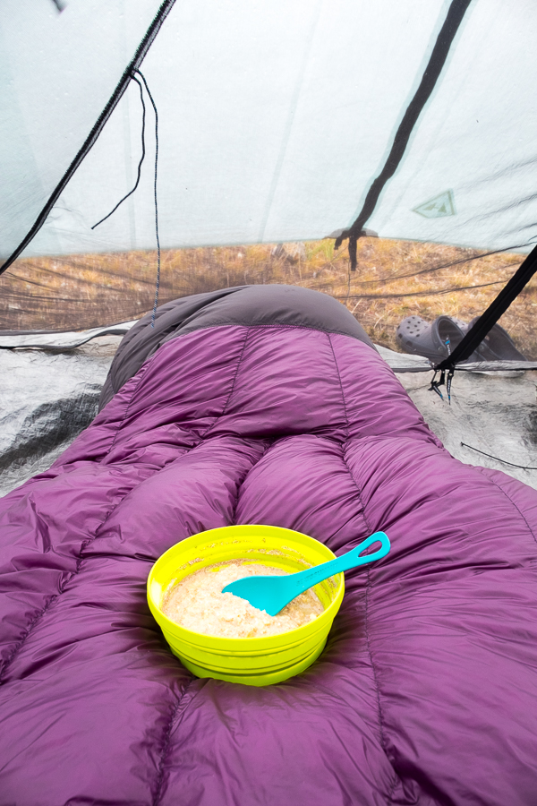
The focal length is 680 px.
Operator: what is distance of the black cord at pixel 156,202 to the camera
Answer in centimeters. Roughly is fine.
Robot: It's 118 centimeters away.
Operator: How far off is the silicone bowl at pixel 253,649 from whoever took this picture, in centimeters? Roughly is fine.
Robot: I'd estimate 47 centimeters.
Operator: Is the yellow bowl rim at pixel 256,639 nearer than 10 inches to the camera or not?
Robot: no
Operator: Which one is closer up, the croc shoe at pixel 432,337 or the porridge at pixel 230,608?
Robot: The porridge, by the look of it.
